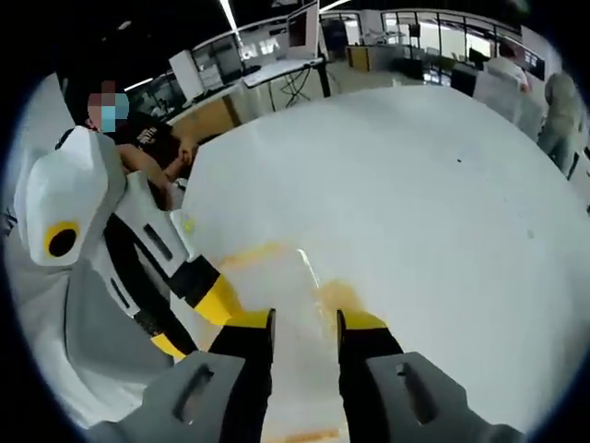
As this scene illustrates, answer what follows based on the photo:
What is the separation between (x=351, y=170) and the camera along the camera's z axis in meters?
0.332

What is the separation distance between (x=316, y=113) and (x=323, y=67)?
34.8cm

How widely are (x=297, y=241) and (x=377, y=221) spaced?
11.5 centimetres

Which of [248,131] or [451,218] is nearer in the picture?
[451,218]

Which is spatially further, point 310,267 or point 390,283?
point 310,267

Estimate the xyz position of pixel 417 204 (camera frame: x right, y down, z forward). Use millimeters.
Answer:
(174, -30, 259)

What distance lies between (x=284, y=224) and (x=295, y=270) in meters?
0.077

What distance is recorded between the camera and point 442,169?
11.40 inches

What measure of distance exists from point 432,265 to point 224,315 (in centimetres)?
23.3

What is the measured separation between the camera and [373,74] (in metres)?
3.408

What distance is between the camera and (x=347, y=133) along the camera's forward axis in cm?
41.5

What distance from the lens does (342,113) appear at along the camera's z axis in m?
0.495

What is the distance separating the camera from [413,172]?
30.0cm

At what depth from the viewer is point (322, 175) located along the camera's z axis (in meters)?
0.339

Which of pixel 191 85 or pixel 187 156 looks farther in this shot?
pixel 191 85

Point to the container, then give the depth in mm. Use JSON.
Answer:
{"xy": [286, 295], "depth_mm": 224}

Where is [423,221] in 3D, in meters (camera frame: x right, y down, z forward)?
(0.172, -0.004, 0.239)

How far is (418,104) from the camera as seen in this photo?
1.577ft
